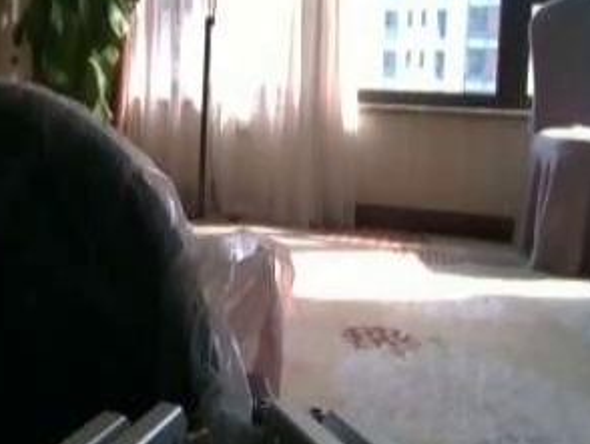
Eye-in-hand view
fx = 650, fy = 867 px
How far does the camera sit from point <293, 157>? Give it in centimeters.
342.8 cm
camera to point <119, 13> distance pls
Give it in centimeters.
295.9 cm
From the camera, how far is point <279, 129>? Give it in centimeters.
343.9 cm
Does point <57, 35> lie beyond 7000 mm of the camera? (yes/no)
No
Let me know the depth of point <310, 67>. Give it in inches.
133.7 in
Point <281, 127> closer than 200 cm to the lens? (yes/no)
No
